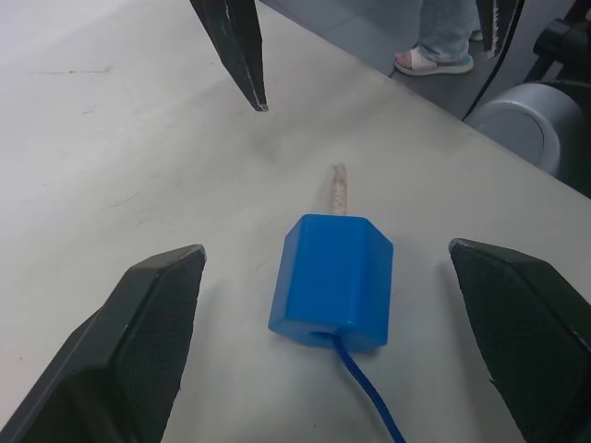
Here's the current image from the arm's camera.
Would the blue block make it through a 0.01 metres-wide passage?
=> no
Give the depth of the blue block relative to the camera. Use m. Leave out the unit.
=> 0.087
